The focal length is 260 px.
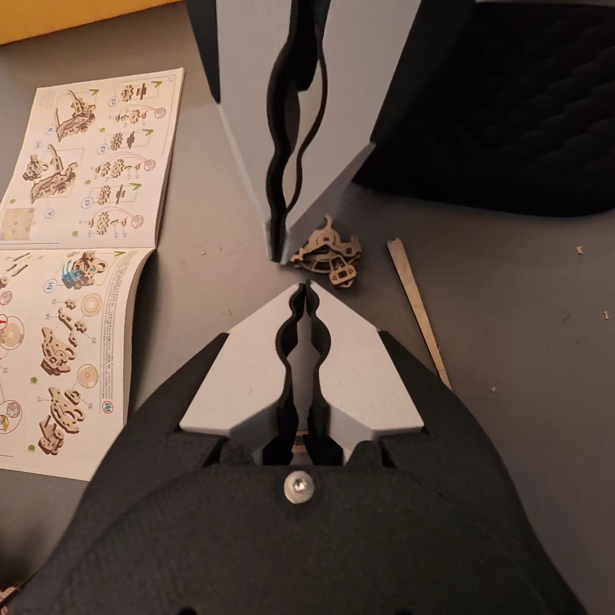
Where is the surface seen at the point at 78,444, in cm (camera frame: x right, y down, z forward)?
(-14.3, 8.5, 16.1)

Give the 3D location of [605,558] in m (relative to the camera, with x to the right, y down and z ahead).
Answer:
(0.134, 0.113, 0.116)

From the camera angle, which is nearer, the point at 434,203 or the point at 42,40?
the point at 434,203

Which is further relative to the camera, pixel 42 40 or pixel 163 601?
pixel 42 40

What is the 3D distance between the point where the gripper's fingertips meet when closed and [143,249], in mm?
120

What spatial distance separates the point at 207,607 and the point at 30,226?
0.907 ft

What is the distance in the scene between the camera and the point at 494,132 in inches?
5.57

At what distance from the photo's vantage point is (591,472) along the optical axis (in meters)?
0.123

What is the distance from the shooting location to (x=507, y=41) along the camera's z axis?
15.0 centimetres

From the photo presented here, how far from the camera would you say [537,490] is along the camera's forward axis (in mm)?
125

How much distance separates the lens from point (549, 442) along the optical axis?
0.419 ft

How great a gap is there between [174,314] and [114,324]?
0.111 ft

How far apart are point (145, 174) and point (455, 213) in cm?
21.8

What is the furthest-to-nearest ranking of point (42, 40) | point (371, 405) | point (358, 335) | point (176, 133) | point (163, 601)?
point (42, 40) > point (176, 133) > point (358, 335) > point (371, 405) > point (163, 601)

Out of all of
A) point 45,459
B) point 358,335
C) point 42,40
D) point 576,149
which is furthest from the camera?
point 42,40

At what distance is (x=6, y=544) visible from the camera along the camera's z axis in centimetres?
15.8

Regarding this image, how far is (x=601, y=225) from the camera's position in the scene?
142mm

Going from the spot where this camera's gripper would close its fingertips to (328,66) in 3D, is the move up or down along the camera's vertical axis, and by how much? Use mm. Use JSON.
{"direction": "up", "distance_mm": 63}

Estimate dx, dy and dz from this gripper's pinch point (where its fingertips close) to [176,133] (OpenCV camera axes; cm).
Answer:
(-10.0, -12.0, 4.7)

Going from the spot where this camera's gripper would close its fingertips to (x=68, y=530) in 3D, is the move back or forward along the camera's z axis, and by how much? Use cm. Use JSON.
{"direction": "back", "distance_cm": 10.5}

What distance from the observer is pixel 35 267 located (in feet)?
0.591

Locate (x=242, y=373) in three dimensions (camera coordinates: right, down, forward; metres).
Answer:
(-0.020, 0.020, 0.080)

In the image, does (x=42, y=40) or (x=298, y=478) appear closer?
(x=298, y=478)

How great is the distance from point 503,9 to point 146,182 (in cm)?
25.3

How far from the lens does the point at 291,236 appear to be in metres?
0.115

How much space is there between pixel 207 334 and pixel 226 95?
0.123 meters

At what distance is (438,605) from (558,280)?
16.7 centimetres
